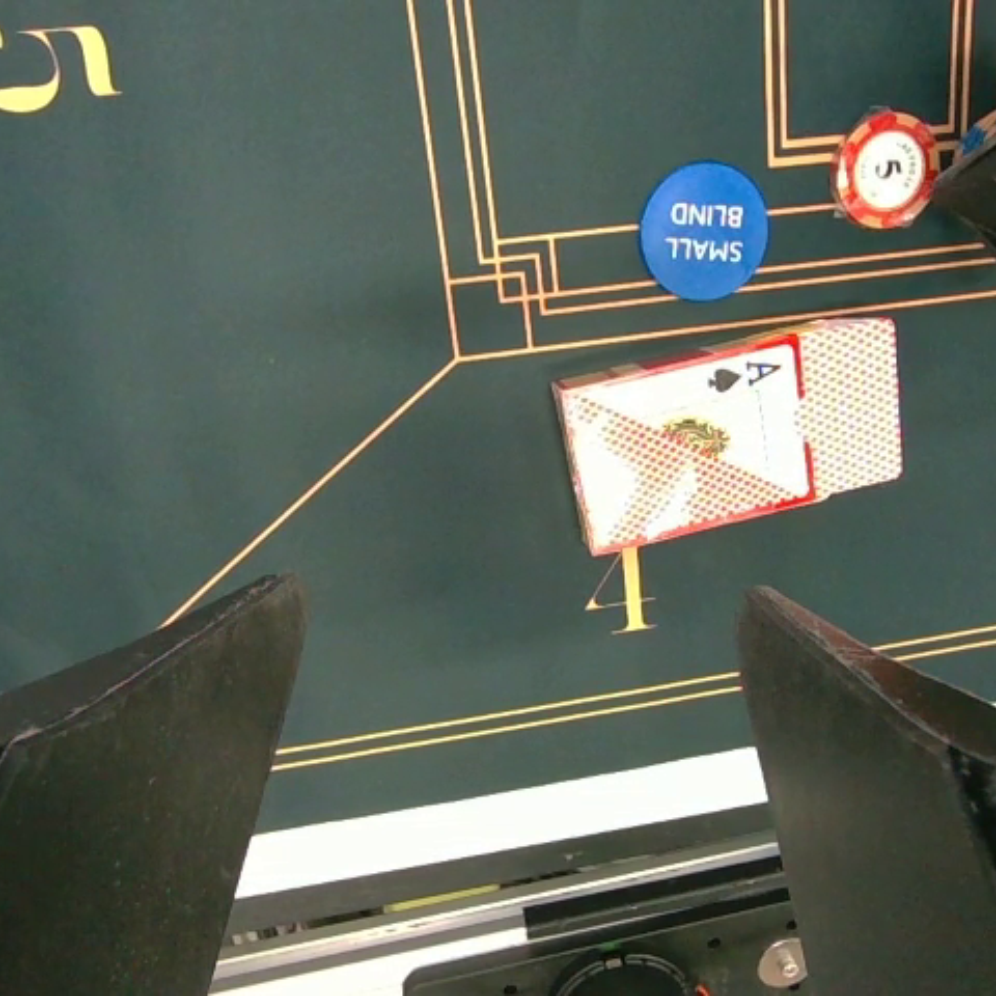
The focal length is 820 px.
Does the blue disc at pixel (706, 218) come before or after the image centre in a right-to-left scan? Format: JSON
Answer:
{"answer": "before"}
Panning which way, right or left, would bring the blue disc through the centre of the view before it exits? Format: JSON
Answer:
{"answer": "right"}
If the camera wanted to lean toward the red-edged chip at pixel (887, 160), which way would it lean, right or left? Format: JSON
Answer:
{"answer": "right"}
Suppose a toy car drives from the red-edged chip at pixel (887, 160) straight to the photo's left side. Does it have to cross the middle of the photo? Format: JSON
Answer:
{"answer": "yes"}
